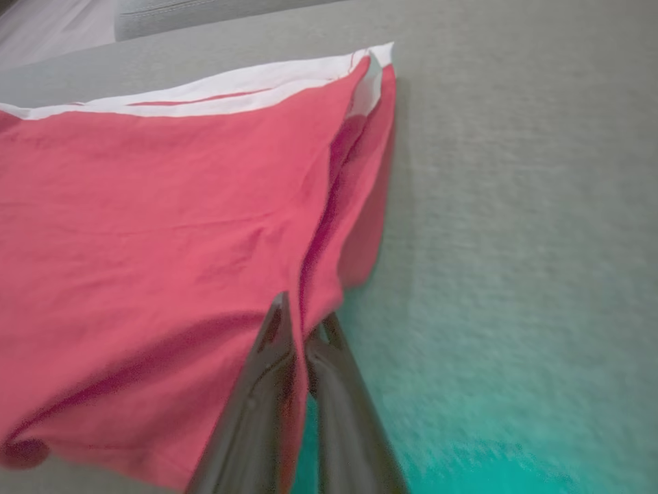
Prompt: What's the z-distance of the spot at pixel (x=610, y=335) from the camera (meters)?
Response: Depth: 0.090 m.

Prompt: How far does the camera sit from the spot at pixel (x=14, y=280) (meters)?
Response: That's 0.120 m.

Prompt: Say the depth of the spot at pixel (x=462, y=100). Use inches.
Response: 5.8 in or so.

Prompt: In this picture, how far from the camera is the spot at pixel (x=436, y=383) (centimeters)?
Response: Somewhere near 8.9 cm.

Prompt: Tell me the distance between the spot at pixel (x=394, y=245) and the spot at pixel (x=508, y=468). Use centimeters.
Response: Around 6.6 cm, point to point.

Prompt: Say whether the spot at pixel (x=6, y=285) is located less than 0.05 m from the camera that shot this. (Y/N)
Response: N.

